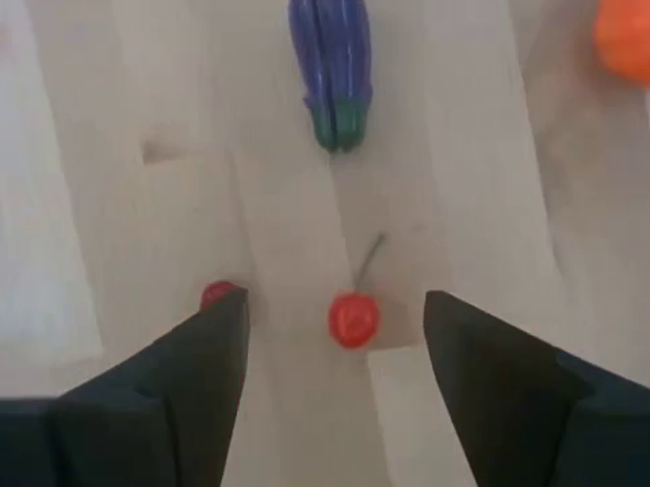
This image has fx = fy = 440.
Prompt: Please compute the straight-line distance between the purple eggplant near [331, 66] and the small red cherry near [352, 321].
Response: 109 mm

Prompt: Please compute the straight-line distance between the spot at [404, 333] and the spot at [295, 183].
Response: 89 mm

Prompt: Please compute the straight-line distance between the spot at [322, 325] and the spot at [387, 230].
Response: 56 mm

